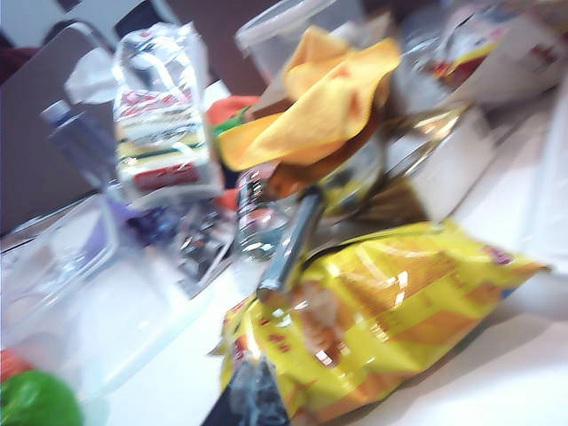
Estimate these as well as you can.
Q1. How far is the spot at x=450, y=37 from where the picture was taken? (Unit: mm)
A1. 368 millimetres

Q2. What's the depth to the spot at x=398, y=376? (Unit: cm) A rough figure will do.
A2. 21 centimetres

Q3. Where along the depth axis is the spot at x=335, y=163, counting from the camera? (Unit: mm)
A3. 369 millimetres

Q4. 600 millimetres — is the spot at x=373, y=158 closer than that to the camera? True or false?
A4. True

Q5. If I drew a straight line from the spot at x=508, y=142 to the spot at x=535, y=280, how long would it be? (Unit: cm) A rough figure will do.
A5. 16 centimetres

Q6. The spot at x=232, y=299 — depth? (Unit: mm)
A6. 395 millimetres

